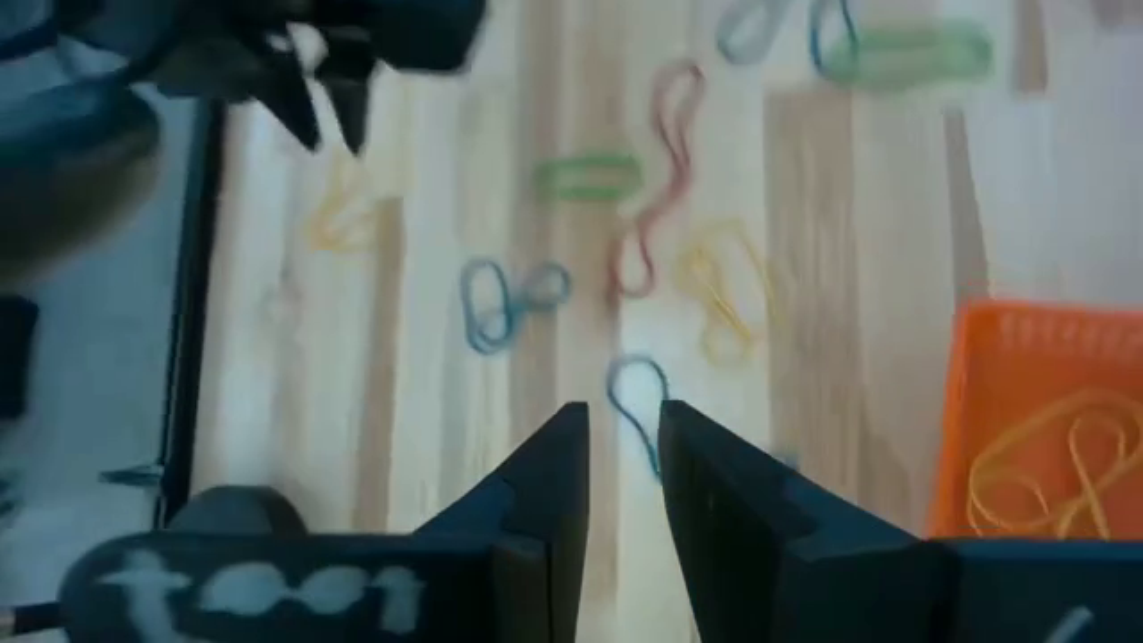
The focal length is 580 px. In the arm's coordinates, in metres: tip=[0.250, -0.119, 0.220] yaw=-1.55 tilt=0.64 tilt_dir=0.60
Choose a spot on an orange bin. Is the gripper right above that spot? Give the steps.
Orange bin: at (1042, 449)
Spot straight below the gripper: (752, 427)
Gap right in the image ≈ 0.129 m
Gap up in the image ≈ -0.012 m
Image right, in the arm's axes = (cos(yaw), sin(yaw)) = (cos(-1.55), sin(-1.55)) = (0.021, -1.000)
Image up, in the arm's axes = (-sin(yaw), cos(yaw)) = (1.000, 0.021)
Move = gap right × image right + gap up × image up = 0.129 × (0.021, -1.000) + (-0.012) × (1.000, 0.021) = (-0.009, -0.129) m
Goal = tip + move = (0.250, -0.119) + (-0.009, -0.129) = (0.241, -0.248) m
Length of the move = √((-0.009)² + (-0.129)²) = 0.129 m
Lined up (within 0.02 m)? 0.129 ≥ 0.02, so no
